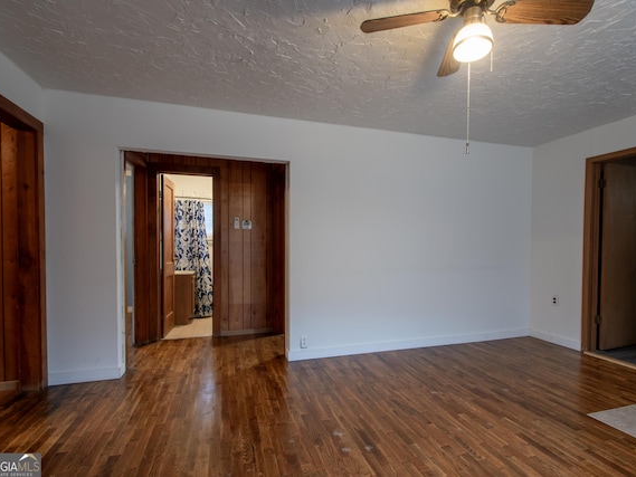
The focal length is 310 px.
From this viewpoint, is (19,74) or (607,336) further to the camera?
(607,336)

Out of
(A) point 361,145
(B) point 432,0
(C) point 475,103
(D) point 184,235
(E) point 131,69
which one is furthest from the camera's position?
(D) point 184,235

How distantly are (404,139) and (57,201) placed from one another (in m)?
3.51

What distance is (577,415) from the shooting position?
2.23 metres

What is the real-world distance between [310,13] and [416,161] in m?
2.35

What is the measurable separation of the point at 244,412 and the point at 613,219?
446 centimetres

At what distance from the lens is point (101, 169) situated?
2.87 meters

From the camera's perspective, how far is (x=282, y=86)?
2.57 meters

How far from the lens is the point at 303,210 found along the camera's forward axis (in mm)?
3356

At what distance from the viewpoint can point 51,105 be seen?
2756 millimetres

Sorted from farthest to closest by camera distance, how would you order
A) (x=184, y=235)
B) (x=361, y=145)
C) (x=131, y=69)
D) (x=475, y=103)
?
(x=184, y=235)
(x=361, y=145)
(x=475, y=103)
(x=131, y=69)

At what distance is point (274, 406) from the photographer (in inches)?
95.5

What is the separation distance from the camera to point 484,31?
1.45m

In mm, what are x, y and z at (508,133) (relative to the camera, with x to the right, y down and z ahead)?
(2255, -1245, 3613)

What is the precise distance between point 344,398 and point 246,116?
278 cm

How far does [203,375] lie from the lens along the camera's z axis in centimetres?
299

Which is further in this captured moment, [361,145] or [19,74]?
[361,145]

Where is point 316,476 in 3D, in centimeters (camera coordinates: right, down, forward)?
(0, 130, 169)

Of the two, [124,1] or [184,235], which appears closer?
[124,1]

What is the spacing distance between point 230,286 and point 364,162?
96.6 inches

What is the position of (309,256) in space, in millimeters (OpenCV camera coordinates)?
(-92, 193, 3374)

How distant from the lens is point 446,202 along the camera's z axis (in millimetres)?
3839

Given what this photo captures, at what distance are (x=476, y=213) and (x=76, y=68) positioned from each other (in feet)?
14.0
